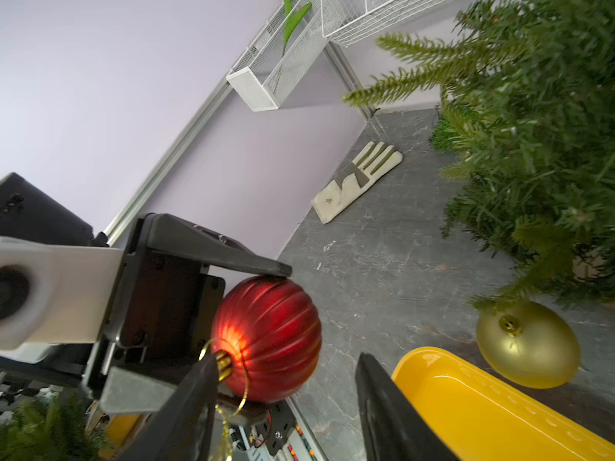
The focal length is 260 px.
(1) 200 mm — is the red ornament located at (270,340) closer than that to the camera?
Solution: yep
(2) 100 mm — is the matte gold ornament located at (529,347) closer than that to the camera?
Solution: nope
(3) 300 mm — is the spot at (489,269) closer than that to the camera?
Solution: nope
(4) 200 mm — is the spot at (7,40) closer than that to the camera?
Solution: nope
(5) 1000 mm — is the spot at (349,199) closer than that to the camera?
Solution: yep
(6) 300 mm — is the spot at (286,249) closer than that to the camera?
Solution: nope
